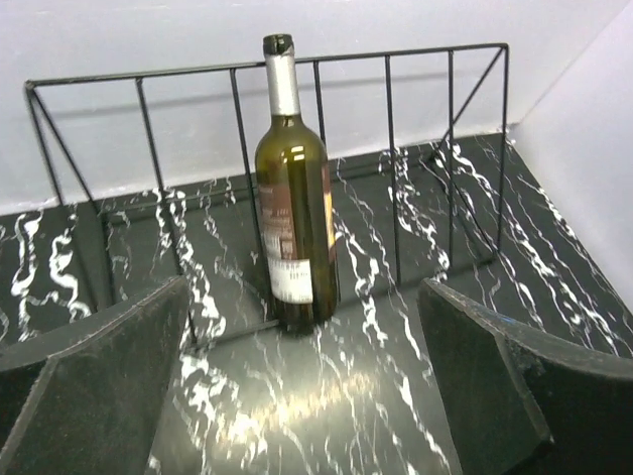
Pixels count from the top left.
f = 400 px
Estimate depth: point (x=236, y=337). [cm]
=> 45.2 cm
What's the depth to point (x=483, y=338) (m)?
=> 0.106 m
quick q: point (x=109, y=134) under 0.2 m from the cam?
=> nope
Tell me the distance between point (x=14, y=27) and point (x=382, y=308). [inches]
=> 18.3 in
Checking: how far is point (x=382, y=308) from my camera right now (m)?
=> 0.508 m
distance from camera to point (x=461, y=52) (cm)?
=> 53.7 cm
